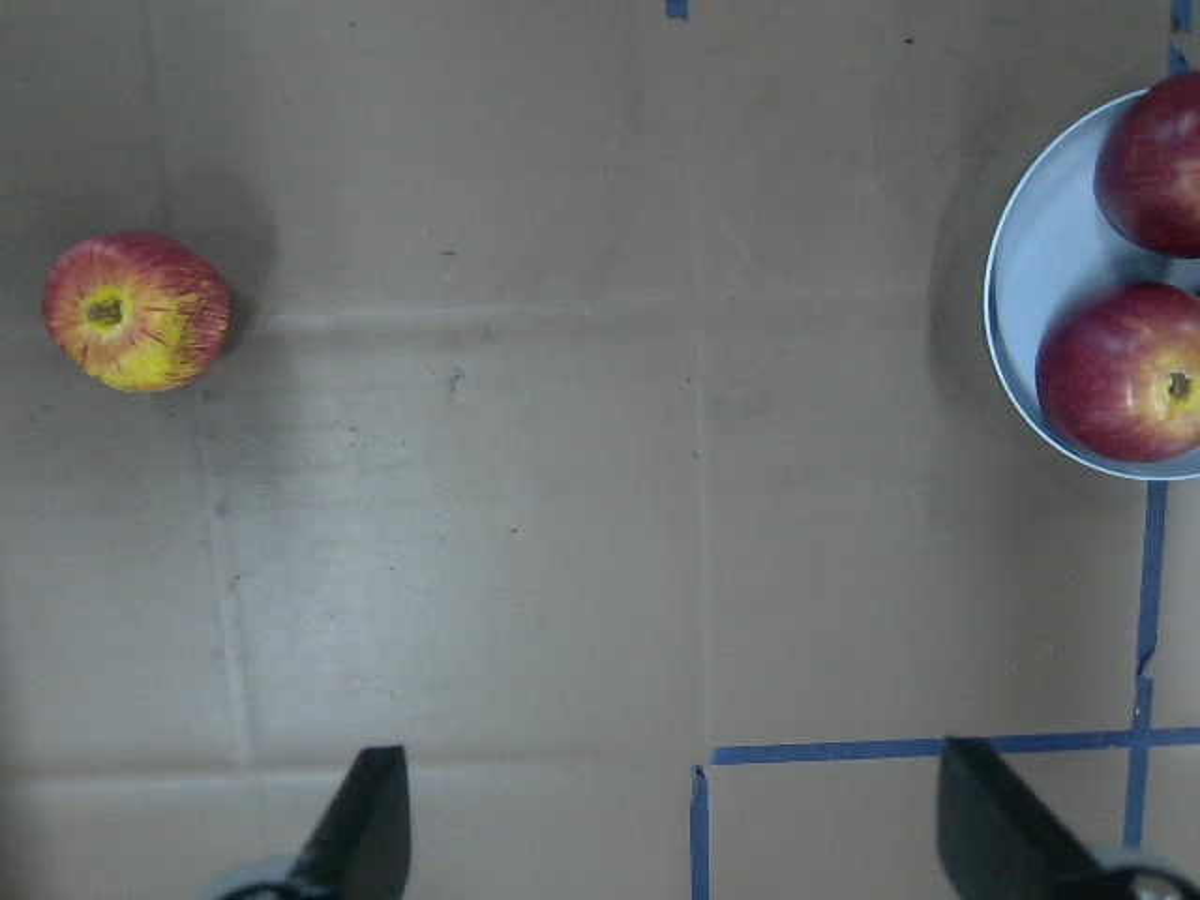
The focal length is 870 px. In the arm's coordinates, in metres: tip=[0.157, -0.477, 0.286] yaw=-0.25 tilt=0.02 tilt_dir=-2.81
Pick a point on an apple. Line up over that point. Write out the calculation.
Apple: at (135, 308)
Spot straight below the gripper: (637, 506)
Error right in the picture ≈ -0.212 m
Error up in the picture ≈ 0.101 m
Picture right, in the arm's axes = (cos(yaw), sin(yaw)) = (cos(-0.25), sin(-0.25)) = (0.969, -0.247)
Picture up, in the arm's axes = (-sin(yaw), cos(yaw)) = (0.247, 0.969)
Move = error right * picture right + error up * picture up = -0.212 * (0.969, -0.247) + 0.101 * (0.247, 0.969) = (-0.180, 0.150) m
Goal = tip + move = (0.157, -0.477) + (-0.180, 0.150) = (-0.023, -0.327) m
Distance to move = sqrt((-0.180)^2 + 0.150^2) = 0.234 m
Lined up before the move (within 0.02 m)? 0.234 >= 0.02, so no
